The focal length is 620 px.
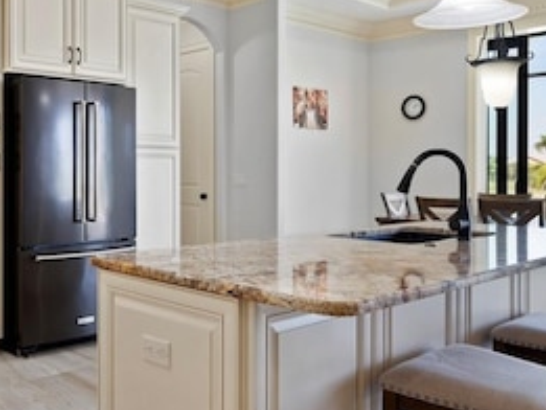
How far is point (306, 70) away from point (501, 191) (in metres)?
2.30

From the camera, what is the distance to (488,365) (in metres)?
1.92

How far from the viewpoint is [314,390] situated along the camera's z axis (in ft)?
5.77

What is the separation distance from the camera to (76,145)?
3826 mm

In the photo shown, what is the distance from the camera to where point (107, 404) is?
187 cm

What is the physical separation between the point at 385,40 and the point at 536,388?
20.1 ft

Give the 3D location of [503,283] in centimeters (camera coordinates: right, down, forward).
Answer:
(88, 30, 273)

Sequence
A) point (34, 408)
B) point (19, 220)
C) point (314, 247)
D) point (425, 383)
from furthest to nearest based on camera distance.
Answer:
point (19, 220) > point (34, 408) > point (314, 247) > point (425, 383)

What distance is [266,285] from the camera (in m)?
1.47

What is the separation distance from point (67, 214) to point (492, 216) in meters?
2.80

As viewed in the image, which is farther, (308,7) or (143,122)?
(308,7)

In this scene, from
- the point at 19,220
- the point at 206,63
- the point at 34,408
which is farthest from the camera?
the point at 206,63

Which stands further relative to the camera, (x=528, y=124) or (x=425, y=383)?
(x=528, y=124)

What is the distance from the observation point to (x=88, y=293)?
3965 mm

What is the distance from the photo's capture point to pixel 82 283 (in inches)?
154

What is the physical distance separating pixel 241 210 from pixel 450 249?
3530mm

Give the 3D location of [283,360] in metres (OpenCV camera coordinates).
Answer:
(0.01, 0.39, 1.64)

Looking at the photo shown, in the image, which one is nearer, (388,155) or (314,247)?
(314,247)

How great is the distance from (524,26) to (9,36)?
16.2 ft

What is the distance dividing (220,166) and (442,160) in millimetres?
2551

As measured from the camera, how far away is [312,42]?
22.4 ft

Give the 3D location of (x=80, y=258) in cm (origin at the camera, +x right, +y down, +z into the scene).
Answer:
(-124, 35, 388)

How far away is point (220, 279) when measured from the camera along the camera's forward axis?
1542 mm
